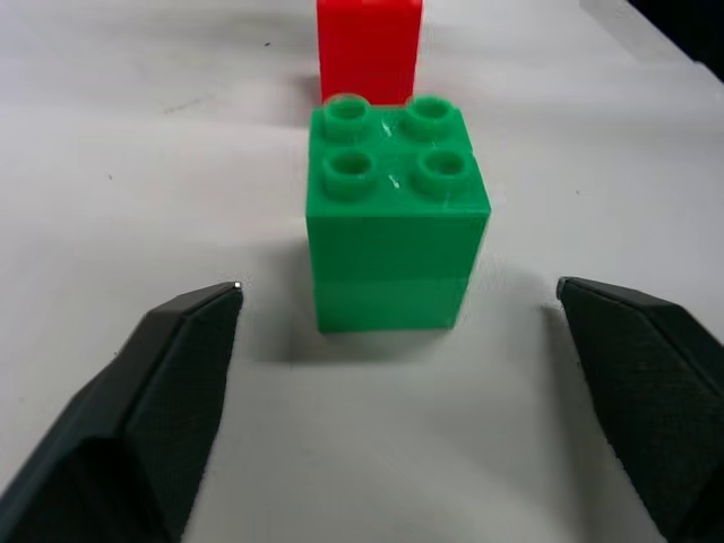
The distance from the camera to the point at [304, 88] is 167 mm.
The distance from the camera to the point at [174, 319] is 72 mm.
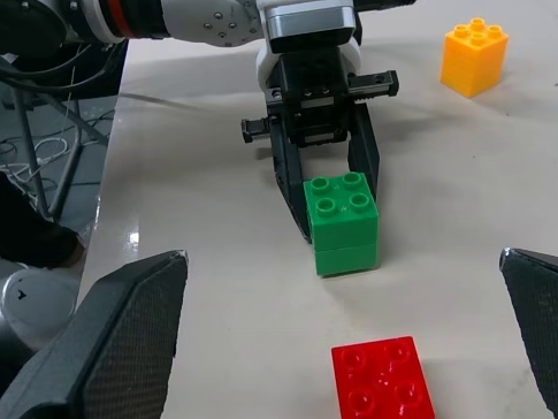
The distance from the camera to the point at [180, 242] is 272 mm.
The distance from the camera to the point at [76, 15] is 290 mm.
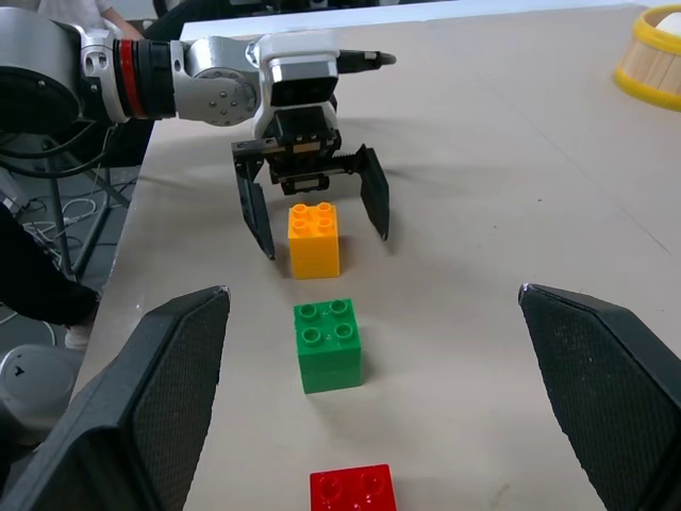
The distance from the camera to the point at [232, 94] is 316 mm.
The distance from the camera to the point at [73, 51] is 293 mm.
